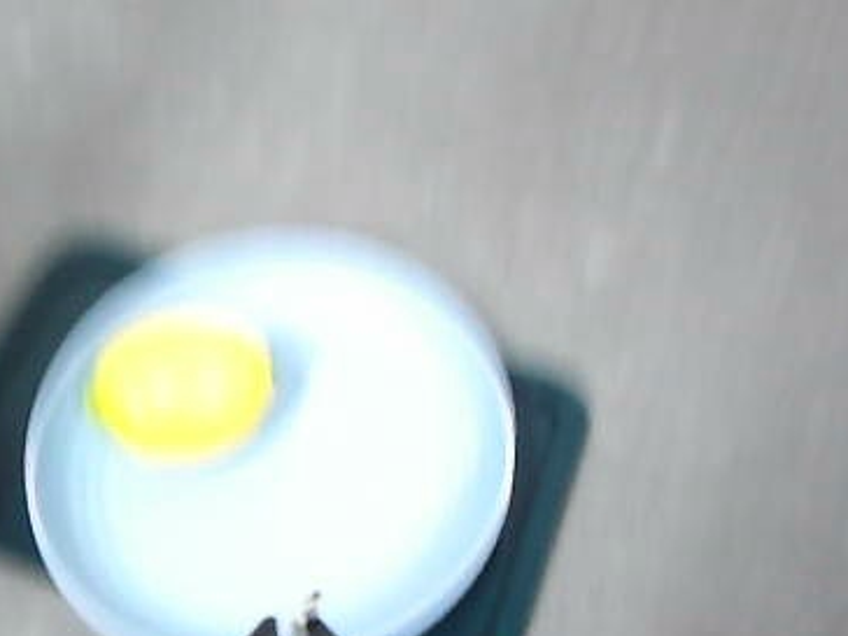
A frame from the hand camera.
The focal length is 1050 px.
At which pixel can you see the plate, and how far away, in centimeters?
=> column 390, row 471, 43.8cm
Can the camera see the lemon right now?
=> Yep
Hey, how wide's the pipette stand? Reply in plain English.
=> There isn't a pipette stand in this view.
